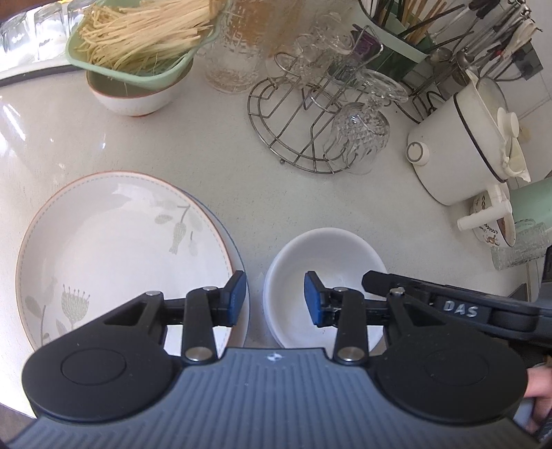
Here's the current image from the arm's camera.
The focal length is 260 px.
Q: Give me the range from the camera to the point at (168, 189). Report lengths in cm.
A: 19.2
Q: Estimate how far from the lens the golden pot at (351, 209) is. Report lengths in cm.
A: no golden pot visible
Q: Estimate the distance from the camera to the patterned plate at (120, 251). Report lengths in cm.
A: 20.2
Q: Find a white pot and give the pixel.
A: (459, 145)
